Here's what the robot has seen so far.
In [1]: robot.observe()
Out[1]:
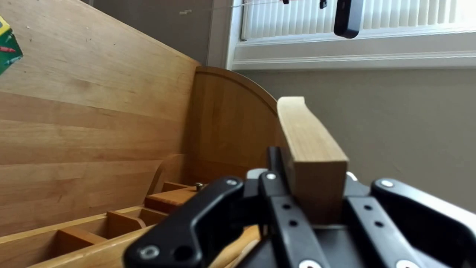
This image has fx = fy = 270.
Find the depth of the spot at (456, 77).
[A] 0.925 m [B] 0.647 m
[B]

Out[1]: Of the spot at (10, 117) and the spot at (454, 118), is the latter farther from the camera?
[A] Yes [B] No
[A]

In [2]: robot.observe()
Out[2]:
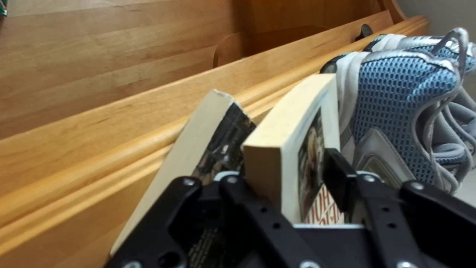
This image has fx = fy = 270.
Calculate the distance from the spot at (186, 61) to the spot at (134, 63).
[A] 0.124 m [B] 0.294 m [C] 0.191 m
[A]

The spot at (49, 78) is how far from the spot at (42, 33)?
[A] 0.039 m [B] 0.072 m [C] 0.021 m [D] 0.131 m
[B]

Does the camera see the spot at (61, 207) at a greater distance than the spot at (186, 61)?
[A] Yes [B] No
[B]

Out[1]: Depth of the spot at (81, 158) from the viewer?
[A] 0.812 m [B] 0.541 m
[B]

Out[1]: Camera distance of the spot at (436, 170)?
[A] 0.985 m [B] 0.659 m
[B]

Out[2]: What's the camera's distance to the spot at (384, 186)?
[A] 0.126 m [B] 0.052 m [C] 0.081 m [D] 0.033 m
[A]

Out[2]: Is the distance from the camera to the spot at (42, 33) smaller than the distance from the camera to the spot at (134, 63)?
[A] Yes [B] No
[A]

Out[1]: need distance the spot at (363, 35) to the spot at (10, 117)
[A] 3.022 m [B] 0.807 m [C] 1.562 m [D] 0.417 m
[B]

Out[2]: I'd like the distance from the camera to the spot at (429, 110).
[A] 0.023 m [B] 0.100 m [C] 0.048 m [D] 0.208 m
[D]

